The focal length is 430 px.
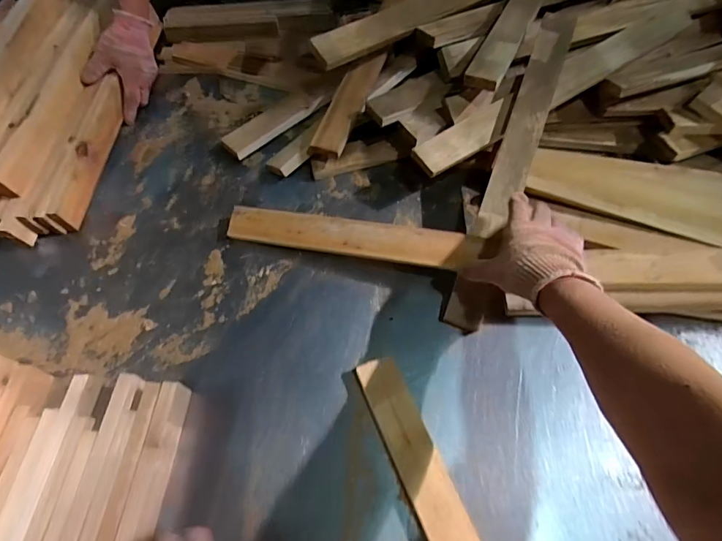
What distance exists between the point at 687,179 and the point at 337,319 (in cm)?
55.4

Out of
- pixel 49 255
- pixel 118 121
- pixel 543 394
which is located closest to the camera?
pixel 543 394

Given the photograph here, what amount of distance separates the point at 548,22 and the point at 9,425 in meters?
0.938

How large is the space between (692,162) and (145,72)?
96.4 centimetres

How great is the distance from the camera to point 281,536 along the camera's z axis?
482 mm

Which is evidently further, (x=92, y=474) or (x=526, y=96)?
(x=526, y=96)

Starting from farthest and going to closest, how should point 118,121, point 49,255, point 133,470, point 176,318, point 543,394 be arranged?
point 118,121 → point 49,255 → point 176,318 → point 543,394 → point 133,470

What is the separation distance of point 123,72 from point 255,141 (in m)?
0.286

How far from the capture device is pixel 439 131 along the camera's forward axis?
68.4cm

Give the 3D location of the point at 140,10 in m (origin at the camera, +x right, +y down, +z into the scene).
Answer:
(-0.404, -0.475, 0.773)

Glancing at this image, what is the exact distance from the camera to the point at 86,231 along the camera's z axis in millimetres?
699

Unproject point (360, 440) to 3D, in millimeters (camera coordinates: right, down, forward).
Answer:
(-2, 210, 529)

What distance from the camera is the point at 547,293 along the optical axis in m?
0.435

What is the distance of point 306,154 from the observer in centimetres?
72.3

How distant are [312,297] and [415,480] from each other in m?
0.274

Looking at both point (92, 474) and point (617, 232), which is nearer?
point (92, 474)

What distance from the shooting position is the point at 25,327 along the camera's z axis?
2.048 feet

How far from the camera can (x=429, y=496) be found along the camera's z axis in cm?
48.2

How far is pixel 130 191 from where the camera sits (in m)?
0.732

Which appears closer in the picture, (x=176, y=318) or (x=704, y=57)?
(x=176, y=318)

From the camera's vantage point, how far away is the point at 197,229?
69.2 cm

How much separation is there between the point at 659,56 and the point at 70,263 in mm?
1030

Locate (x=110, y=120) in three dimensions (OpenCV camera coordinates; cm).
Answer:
(-45.1, -26.8, 75.7)
